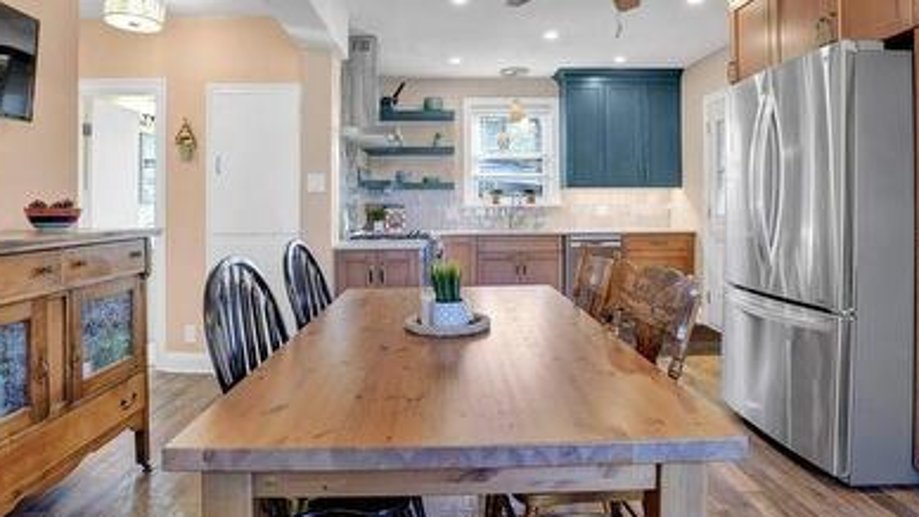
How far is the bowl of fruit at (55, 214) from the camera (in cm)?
243.8
